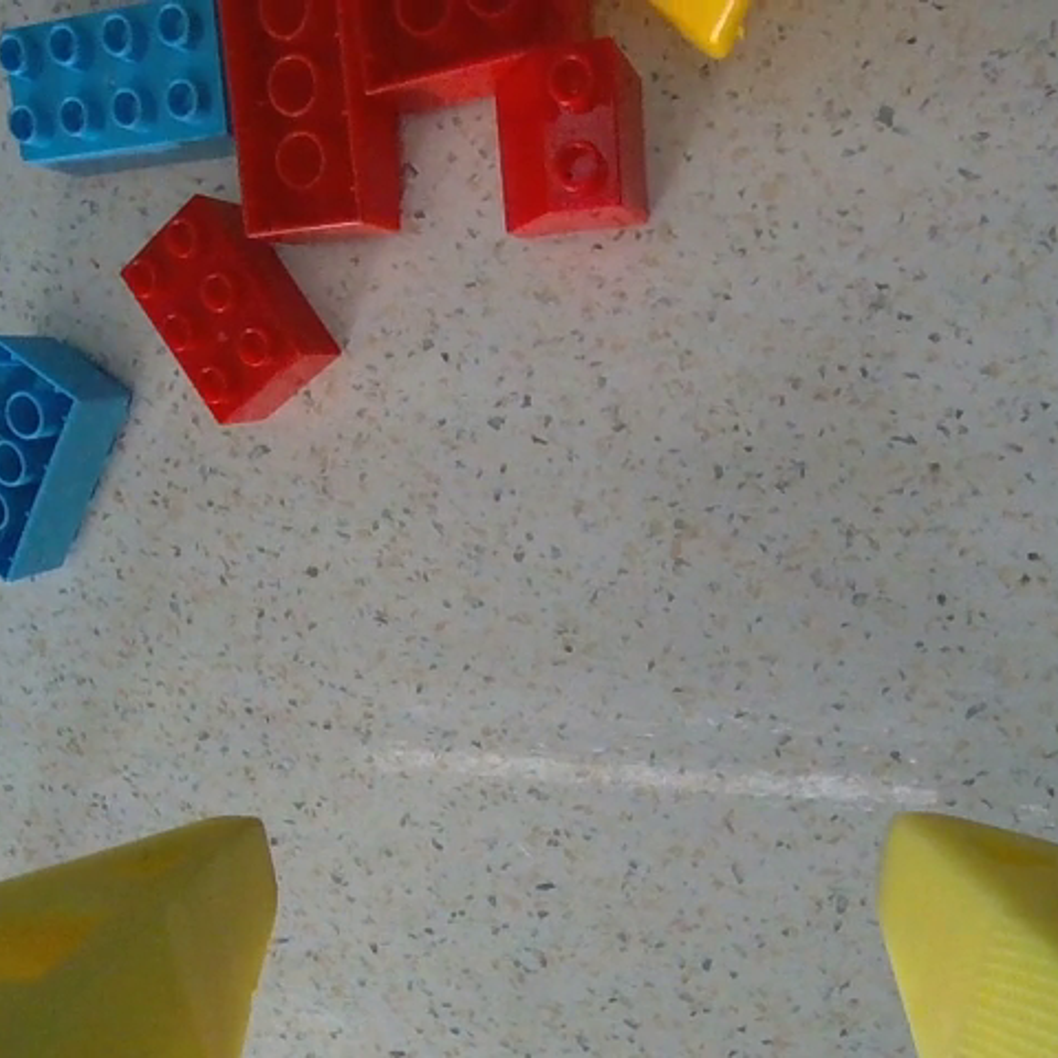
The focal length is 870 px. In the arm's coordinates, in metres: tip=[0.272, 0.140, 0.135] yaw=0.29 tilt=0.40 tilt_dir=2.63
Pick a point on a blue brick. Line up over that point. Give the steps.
Blue brick: pixel (45, 417)
Spot straight below the gripper: (716, 591)
Gap right in the picture ≈ -0.178 m
Gap up in the picture ≈ 0.044 m
Picture right, in the arm's axes = (cos(yaw), sin(yaw)) = (cos(0.29), sin(0.29)) = (0.958, 0.286)
Picture up, in the arm's axes = (-sin(yaw), cos(yaw)) = (-0.286, 0.958)
Move = gap right × picture right + gap up × picture up = -0.178 × (0.958, 0.286) + 0.044 × (-0.286, 0.958) = (-0.183, -0.009) m
New position = tip + move = (0.272, 0.140) + (-0.183, -0.009) = (0.089, 0.131) m
Distance to move = √((-0.183)² + (-0.009)²) = 0.183 m
Lined up before the move (within 0.02 m)? 0.183 ≥ 0.02, so no
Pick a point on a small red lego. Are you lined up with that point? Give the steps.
Small red lego: pixel (217, 292)
Spot straight below the gripper: (716, 591)
Gap right in the picture ≈ -0.120 m
Gap up in the picture ≈ 0.074 m
Picture right, in the arm's axes = (cos(yaw), sin(yaw)) = (cos(0.29), sin(0.29)) = (0.958, 0.286)
Picture up, in the arm's axes = (-sin(yaw), cos(yaw)) = (-0.286, 0.958)
Move = gap right × picture right + gap up × picture up = -0.120 × (0.958, 0.286) + 0.074 × (-0.286, 0.958) = (-0.136, 0.037) m
New position = tip + move = (0.272, 0.140) + (-0.136, 0.037) = (0.136, 0.177) m
Distance to move = √((-0.136)² + 0.037²) = 0.141 m
Lined up (within 0.02 m)? 0.141 ≥ 0.02, so no
